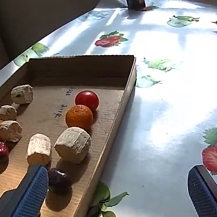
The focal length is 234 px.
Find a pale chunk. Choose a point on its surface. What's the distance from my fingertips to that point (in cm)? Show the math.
Where the fingertips would meet: pixel (118, 169), depth: about 12.9 cm
Pale chunk: pixel (73, 144), depth: about 22.6 cm
Ahead = object depth - fingertip depth = 22.6 - 12.9 = 9.7 cm
Right of the fingertips: about -4.4 cm
Down from the fingertips: about 0.2 cm
Total distance = sqrt(ahead^2 + right^2 + down^2) = sqrt(9.7^2 + (-4.4)^2 + 0.2^2) = 10.7 cm
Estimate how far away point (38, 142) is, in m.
0.238
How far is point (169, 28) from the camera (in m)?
0.506
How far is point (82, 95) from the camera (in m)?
0.296
